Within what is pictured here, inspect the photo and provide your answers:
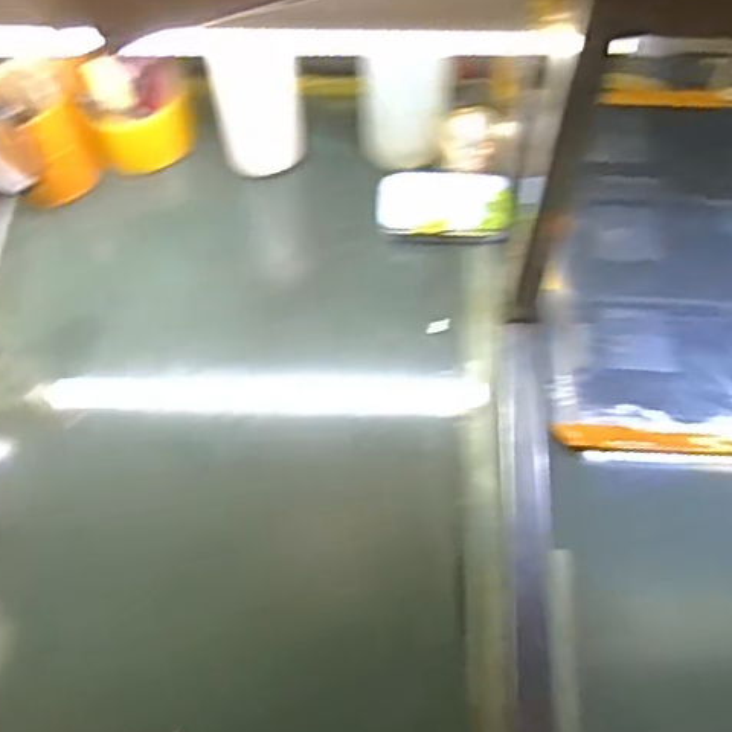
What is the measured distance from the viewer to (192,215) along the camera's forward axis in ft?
2.849

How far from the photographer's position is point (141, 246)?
858 millimetres

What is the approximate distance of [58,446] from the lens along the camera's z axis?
0.709 meters

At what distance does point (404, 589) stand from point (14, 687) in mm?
312

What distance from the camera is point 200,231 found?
0.875 metres

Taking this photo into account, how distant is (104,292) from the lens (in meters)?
0.849

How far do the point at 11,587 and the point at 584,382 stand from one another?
502 millimetres

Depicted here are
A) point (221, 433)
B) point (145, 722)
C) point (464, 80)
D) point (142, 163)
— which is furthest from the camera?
point (464, 80)

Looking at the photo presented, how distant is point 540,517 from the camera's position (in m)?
0.676

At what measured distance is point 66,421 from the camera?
0.714 m

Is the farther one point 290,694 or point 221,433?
point 221,433

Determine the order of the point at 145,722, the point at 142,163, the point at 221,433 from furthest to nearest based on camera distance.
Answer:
the point at 142,163
the point at 221,433
the point at 145,722

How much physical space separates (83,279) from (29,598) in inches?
12.62

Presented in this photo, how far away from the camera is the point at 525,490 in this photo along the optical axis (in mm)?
687

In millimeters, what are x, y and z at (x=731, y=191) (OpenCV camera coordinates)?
(342, -162, 830)

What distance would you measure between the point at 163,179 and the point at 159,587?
399 mm

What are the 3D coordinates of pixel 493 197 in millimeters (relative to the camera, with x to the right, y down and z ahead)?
(116, -153, 804)

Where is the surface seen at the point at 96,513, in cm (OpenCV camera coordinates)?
(-22.7, 12.4, 70.3)

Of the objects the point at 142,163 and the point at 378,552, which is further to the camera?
the point at 142,163

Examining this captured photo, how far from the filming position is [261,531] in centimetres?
70.9

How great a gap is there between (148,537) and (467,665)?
0.933 feet

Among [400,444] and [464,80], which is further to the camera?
[464,80]

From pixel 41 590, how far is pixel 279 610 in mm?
192
